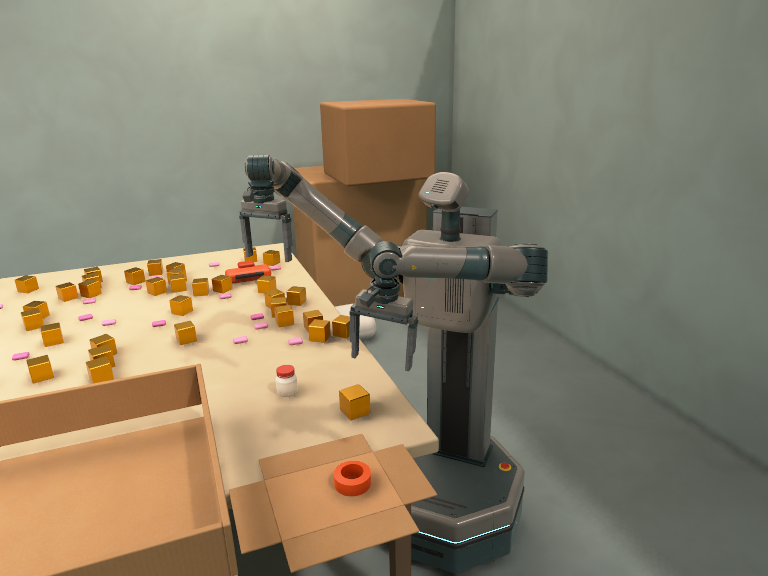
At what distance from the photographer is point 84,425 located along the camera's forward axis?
1598 millimetres

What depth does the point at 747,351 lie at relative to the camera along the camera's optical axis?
2574 mm

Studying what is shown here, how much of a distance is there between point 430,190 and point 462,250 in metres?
0.534

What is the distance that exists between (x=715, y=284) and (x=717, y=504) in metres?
0.979

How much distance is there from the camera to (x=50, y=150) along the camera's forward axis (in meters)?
3.811

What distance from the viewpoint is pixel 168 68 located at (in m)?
3.900

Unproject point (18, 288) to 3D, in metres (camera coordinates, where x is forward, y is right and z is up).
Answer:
(2.760, -1.767, -0.002)

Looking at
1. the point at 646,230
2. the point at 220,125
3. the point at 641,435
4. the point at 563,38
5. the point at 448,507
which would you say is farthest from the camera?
the point at 220,125

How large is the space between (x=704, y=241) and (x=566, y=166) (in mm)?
1064

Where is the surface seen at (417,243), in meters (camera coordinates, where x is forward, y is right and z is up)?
(1.829, 0.107, 0.143)

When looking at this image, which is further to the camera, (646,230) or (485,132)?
(485,132)

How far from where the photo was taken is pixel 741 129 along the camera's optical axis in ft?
8.014

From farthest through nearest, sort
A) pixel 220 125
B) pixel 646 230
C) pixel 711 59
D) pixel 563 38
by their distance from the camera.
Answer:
pixel 220 125 → pixel 563 38 → pixel 646 230 → pixel 711 59

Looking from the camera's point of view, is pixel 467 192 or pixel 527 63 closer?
pixel 467 192

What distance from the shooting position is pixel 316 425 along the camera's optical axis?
170.7 cm

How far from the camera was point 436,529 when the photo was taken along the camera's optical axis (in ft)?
6.598

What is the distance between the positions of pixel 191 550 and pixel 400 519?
48.3 cm

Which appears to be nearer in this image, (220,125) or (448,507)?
(448,507)

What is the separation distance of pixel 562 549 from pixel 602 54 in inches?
98.88

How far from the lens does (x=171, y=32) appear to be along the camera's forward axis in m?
3.835

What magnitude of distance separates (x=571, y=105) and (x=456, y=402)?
2125mm

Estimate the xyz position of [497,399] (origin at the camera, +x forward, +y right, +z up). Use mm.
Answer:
(3154, 627, -616)

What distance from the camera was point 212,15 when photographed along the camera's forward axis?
12.759 ft
